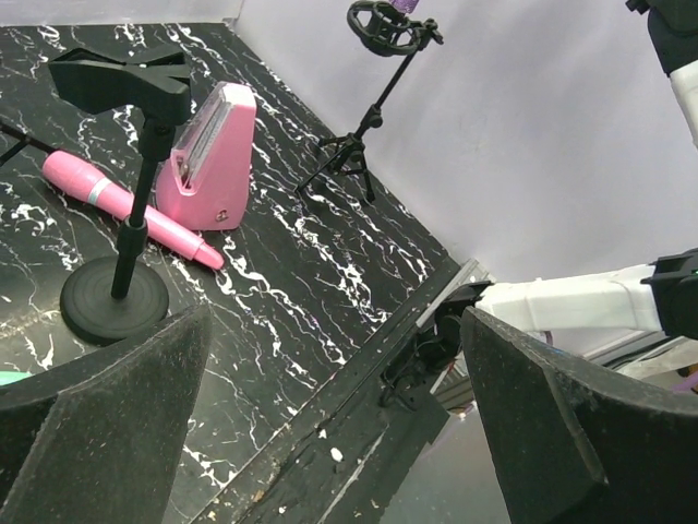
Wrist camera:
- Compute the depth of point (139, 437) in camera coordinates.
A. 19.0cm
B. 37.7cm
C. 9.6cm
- C
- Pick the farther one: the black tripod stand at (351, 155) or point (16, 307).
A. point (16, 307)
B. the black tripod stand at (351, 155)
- B
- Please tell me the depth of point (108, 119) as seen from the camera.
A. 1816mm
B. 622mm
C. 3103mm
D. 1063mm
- B
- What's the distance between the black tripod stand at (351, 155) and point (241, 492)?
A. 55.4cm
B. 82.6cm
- A
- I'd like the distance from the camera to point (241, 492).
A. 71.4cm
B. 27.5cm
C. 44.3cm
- C
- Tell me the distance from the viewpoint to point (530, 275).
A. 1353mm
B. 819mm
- B
